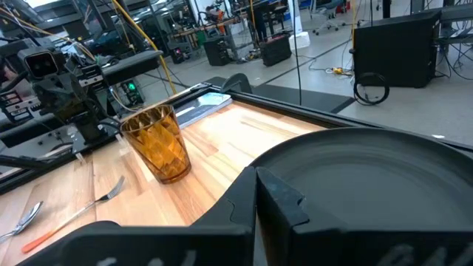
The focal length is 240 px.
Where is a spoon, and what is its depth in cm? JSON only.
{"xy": [26, 218], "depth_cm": 42.7}
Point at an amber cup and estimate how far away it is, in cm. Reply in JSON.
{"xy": [150, 128], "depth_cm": 35.5}
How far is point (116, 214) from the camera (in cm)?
37.7
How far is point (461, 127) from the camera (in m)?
1.53
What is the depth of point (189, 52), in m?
5.63
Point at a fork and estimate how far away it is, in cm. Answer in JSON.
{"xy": [33, 244], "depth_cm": 37.0}
